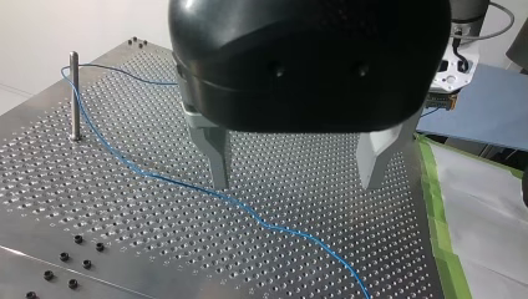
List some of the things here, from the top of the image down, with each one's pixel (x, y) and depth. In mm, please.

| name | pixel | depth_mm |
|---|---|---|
| metal post | [74, 57] | 568 |
| white paper sheet | [486, 212] | 836 |
| green tape | [455, 285] | 619 |

